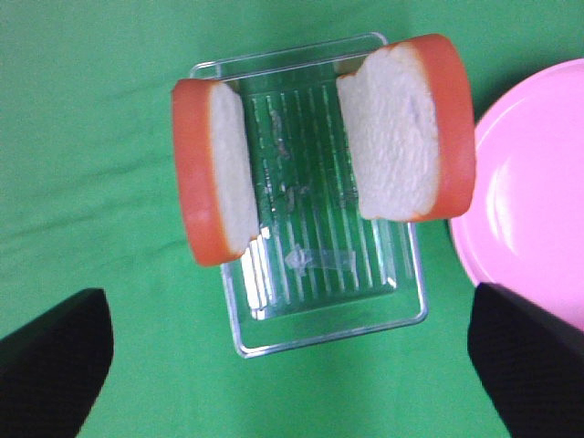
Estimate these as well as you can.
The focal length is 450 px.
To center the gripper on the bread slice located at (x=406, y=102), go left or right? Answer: right
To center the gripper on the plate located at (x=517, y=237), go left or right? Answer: right
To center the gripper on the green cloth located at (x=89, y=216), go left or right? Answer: left
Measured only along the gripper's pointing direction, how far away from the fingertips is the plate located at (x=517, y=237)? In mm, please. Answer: 217 mm
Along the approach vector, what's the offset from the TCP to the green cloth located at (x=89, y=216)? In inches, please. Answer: 8.8 in
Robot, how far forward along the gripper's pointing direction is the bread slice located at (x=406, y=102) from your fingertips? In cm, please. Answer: 13.7 cm
